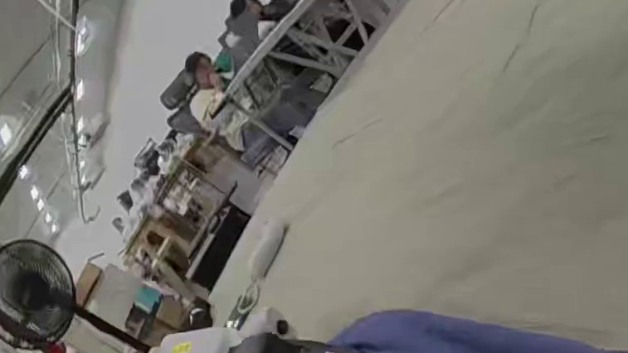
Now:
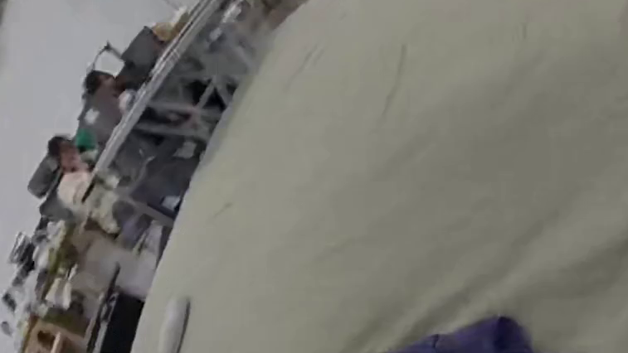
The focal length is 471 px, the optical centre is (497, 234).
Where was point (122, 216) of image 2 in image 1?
[249, 137]
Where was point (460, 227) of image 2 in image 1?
[555, 191]
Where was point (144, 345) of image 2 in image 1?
[238, 260]
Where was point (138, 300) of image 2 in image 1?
[246, 217]
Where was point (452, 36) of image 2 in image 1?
[586, 1]
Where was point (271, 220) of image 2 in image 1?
[383, 158]
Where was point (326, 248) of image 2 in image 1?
[426, 191]
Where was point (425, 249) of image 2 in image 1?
[517, 208]
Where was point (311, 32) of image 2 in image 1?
out of view
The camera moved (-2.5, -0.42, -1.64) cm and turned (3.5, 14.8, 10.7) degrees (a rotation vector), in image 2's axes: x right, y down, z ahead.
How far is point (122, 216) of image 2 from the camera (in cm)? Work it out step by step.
Same point in image 1: (249, 137)
Lens distortion: too large to triangulate
Depth ≈ 210.2 cm
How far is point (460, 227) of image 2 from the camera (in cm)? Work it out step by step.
Same point in image 1: (555, 191)
Lens distortion: small
With the camera's turn undone = (555, 191) rotated by (-3.5, -14.8, -10.7) degrees = (427, 221)
Shift in x = 427 - 460 = -33 px
Pixels from centre = 427 - 497 = -70 px
Depth = (focal length * move right - pixels from centre * move ahead) / shift = (471 * (-2.5) - (-70) * (-1.64)) / (-33) = (-1177.5 - 114.8) / (-33) = -1292.3 / (-33) = 39.2 cm
